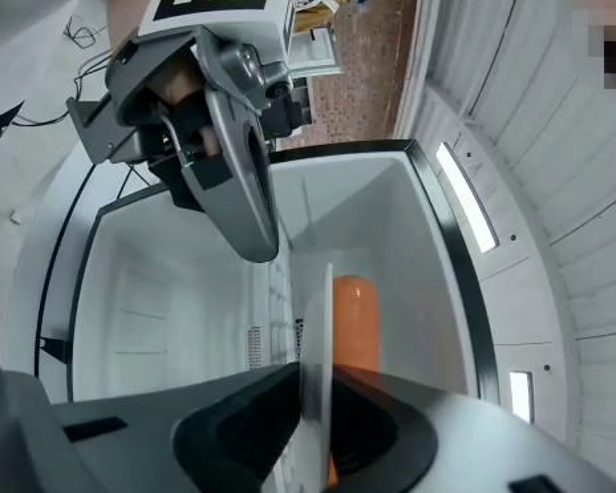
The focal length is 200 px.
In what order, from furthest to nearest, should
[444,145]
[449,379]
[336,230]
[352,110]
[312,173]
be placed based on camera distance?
[352,110]
[444,145]
[336,230]
[312,173]
[449,379]

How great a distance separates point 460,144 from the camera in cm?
190.7

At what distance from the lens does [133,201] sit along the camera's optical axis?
9.08 inches

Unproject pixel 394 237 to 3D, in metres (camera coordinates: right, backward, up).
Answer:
(0.110, -0.243, 0.013)

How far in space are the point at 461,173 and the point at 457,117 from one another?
0.680 m

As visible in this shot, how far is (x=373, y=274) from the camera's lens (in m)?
0.338

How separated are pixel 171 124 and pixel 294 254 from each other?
30.5cm

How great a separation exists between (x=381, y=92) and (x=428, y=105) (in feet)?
2.245

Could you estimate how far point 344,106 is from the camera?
8.427 ft

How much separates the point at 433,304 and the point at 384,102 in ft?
10.954

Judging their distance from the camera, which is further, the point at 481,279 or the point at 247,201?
the point at 481,279

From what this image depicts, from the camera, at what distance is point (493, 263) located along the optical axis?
1.640 metres

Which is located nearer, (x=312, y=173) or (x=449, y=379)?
(x=449, y=379)

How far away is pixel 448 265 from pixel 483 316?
53 mm

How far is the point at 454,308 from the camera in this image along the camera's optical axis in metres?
0.135

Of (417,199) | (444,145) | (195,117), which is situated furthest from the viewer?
(444,145)

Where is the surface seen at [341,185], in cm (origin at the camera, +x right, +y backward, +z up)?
(4.1, -23.8, 7.4)

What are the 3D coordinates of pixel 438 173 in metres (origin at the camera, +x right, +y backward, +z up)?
(1.830, -2.480, 1.062)

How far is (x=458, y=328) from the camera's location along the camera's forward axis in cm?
12.7

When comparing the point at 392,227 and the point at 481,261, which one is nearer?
the point at 392,227

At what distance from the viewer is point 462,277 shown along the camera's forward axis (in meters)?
0.142

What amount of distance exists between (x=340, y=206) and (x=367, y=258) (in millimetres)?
134

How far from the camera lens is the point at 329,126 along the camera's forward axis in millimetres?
2864
